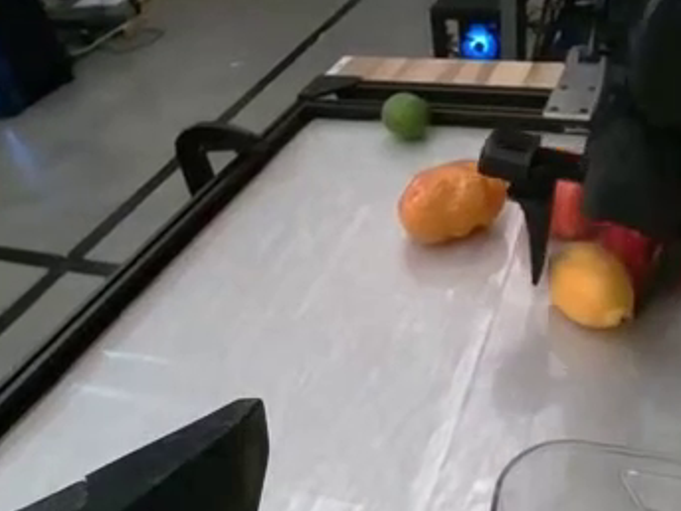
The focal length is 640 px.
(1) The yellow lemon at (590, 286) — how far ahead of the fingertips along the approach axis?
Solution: Roughly 31.3 cm
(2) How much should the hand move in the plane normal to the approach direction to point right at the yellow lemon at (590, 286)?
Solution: Right 9.7 cm / down 6.9 cm
